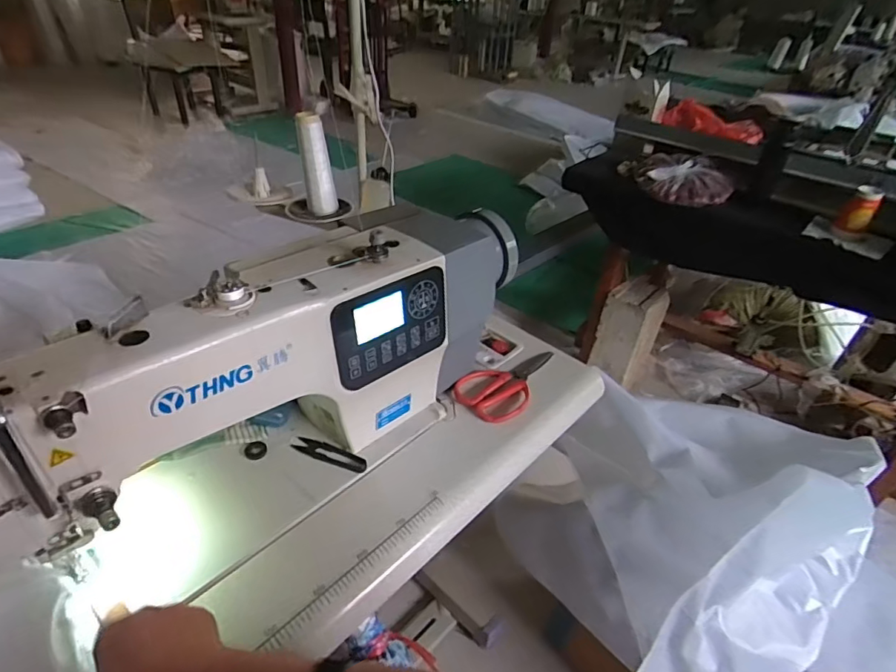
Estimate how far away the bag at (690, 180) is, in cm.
138.2
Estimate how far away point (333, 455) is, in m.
0.598
